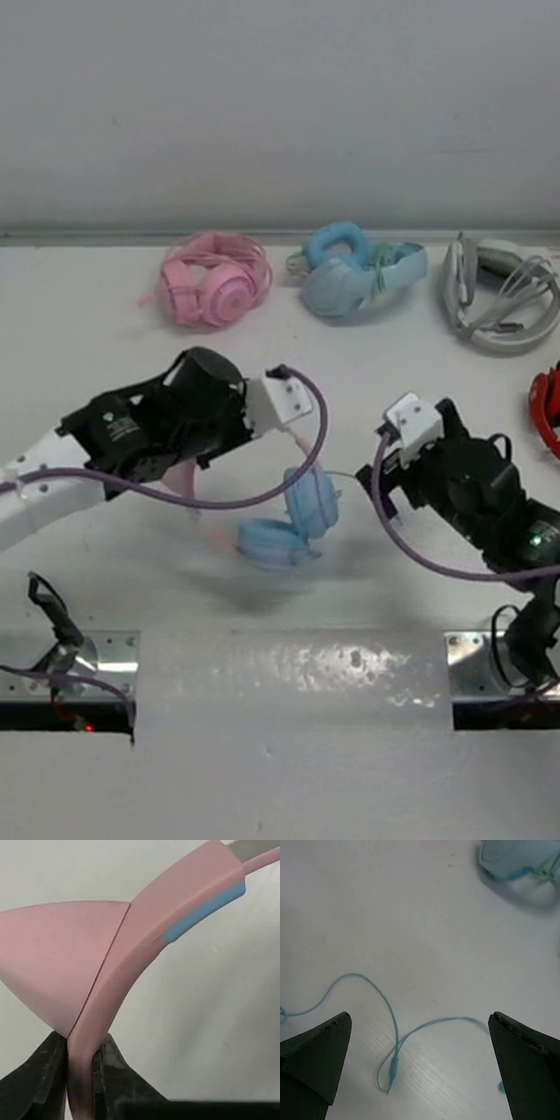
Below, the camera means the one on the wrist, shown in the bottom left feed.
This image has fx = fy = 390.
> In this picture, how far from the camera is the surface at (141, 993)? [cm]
approximately 34.0 centimeters
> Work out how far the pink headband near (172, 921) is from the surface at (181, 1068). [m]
approximately 0.251 meters
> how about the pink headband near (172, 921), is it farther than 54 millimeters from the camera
yep
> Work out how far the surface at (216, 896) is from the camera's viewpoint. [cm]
approximately 10.4 centimeters
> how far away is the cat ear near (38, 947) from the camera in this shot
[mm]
approximately 117 millimeters
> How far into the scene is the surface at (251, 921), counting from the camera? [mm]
approximately 304 millimeters
